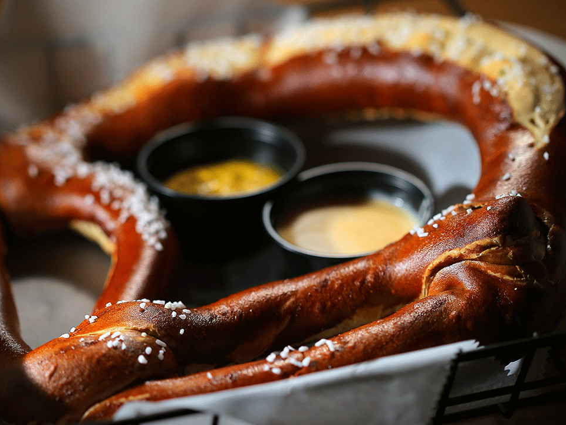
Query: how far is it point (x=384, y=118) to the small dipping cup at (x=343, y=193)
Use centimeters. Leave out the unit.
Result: 6.5
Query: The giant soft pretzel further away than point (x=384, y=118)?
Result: no
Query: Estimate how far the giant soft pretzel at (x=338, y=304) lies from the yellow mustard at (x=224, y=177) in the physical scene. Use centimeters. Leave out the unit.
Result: 10.4
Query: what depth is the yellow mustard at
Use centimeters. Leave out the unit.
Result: 39.0
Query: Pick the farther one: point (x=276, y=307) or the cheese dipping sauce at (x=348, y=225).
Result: cheese dipping sauce at (x=348, y=225)
